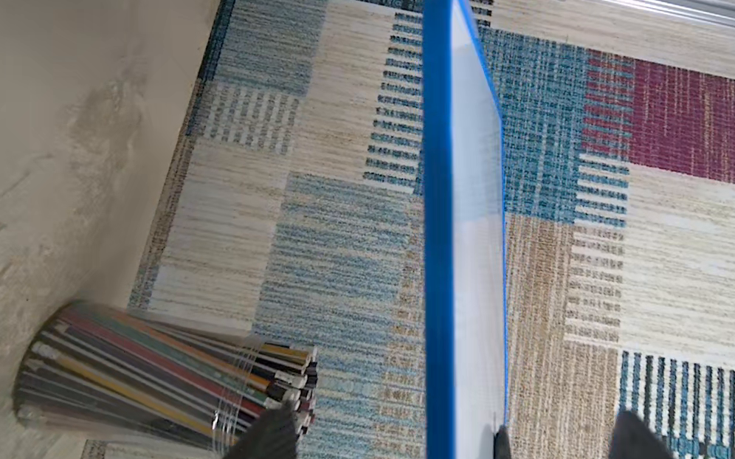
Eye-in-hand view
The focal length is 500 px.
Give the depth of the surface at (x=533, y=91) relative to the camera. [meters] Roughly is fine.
0.57 m

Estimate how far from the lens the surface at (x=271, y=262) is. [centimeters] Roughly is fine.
58 cm

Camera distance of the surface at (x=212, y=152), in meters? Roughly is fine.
0.60 m

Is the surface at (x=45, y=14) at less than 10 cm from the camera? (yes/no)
No

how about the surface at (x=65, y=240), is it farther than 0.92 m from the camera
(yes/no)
No

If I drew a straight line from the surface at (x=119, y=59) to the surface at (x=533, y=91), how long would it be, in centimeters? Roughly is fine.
43 cm

